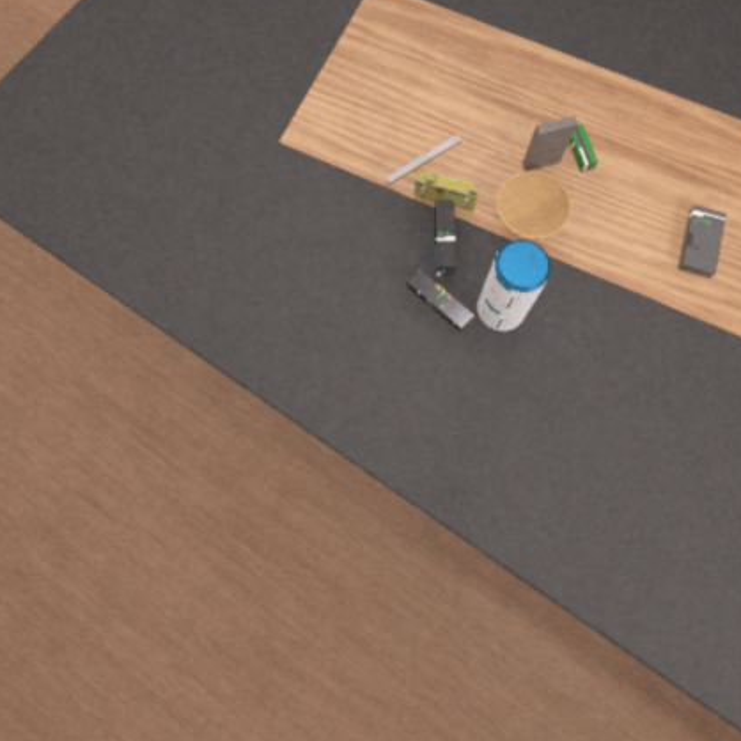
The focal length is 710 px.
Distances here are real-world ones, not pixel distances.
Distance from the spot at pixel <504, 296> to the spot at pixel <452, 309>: 9.8 cm
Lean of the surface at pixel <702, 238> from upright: 90°
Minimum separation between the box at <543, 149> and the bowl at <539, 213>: 1.3 cm
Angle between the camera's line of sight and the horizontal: 77°
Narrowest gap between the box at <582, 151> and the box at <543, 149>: 1.9 cm
